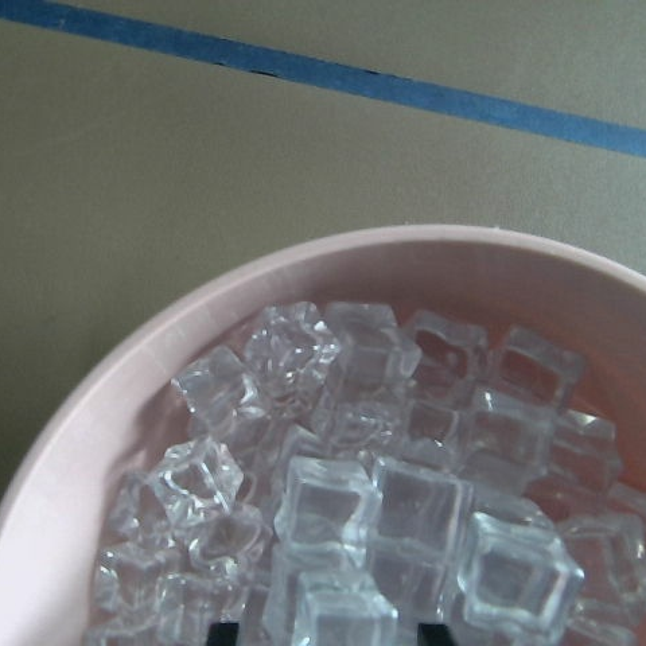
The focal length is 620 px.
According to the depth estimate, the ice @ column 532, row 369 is 181 mm from the camera.
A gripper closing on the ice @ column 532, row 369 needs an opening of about 25 mm.
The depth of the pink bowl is 154 mm.
